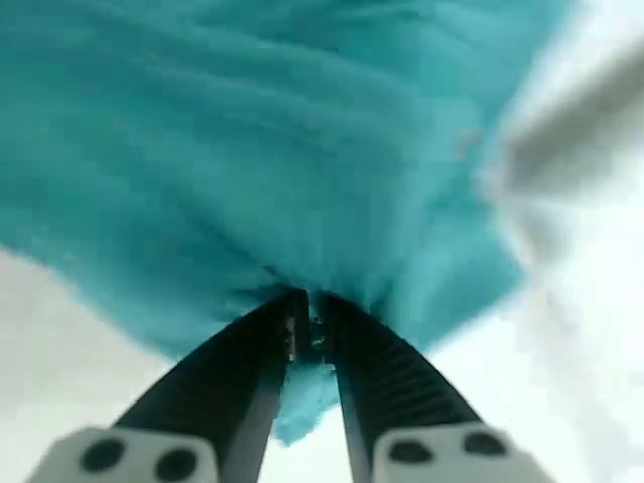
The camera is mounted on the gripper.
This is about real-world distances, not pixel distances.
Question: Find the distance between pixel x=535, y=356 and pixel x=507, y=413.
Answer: 0.024 meters

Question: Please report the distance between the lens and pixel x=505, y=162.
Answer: 0.130 meters

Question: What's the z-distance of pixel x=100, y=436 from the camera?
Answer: 0.074 meters

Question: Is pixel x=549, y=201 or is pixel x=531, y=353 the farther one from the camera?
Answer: pixel x=531, y=353

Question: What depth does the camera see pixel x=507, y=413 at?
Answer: 0.164 meters

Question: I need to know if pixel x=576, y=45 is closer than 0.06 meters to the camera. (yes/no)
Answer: no

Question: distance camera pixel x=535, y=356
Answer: 0.157 meters

